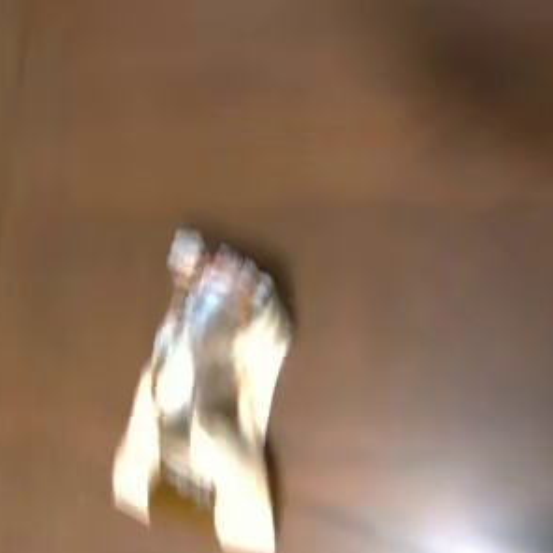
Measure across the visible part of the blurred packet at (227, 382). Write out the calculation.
Physical size: about 18.7 cm
Edges: (195, 504), (258, 268)
Apparent size = sqrt((258 - 195)^2 + (504 - 268)^2) = 244 px
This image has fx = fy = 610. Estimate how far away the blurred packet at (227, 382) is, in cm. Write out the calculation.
Distance = focal length * physical size / apparent size = 610 * 18.7 / 244 = 46.8 cm
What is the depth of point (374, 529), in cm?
43.3
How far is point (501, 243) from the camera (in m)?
0.411
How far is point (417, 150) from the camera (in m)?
0.441
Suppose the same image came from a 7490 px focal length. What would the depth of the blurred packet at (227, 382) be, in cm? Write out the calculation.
Distance = focal length * physical size / apparent size = 7490 * 18.7 / 244 = 574.0 cm
